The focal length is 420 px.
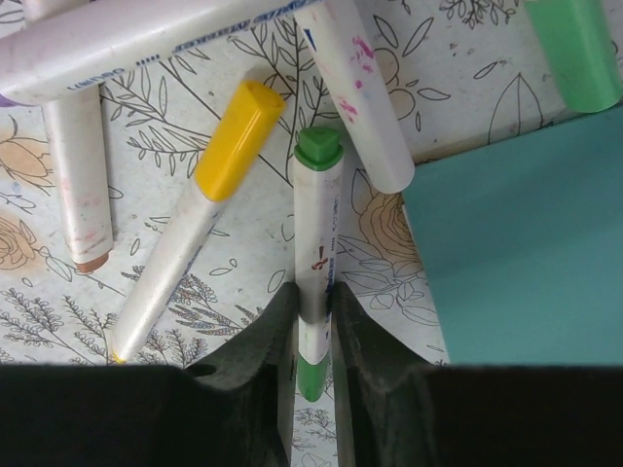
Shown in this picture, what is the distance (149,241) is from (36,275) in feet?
0.154

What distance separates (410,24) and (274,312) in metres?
0.076

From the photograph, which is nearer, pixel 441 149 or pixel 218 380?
pixel 218 380

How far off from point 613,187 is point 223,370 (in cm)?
11.6

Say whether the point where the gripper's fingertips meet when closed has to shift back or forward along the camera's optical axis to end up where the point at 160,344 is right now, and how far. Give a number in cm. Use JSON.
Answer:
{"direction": "forward", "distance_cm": 2.5}

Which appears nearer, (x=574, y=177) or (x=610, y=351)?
(x=574, y=177)

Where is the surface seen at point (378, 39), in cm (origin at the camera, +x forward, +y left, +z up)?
(9.7, -1.5, 4.5)

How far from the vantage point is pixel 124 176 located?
121mm

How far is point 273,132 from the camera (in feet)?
0.367

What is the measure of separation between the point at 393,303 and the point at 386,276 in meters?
0.015

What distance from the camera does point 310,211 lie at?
4.55 inches

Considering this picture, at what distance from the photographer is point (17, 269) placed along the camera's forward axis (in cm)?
14.6

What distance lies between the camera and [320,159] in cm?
10.5

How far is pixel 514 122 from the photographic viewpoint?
0.109 meters

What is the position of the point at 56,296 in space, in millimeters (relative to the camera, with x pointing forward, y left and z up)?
(154, 93, -23)

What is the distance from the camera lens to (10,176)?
4.79 inches

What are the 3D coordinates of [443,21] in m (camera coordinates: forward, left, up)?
(0.094, -0.030, 0.048)

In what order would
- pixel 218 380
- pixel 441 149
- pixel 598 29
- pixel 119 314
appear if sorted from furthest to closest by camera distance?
pixel 119 314 > pixel 441 149 > pixel 598 29 > pixel 218 380

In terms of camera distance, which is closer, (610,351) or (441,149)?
(441,149)

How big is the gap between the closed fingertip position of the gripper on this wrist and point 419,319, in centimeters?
4.4

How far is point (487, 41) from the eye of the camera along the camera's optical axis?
97 mm

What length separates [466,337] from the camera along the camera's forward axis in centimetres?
16.3

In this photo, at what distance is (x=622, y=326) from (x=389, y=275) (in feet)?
0.298

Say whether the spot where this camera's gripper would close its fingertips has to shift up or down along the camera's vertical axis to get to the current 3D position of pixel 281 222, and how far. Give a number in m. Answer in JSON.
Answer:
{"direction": "up", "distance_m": 0.023}

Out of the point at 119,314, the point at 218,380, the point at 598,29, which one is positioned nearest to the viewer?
the point at 218,380

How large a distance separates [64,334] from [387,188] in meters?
0.143

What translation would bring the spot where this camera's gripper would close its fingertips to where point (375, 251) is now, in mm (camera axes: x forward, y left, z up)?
(-10, -20, 14)
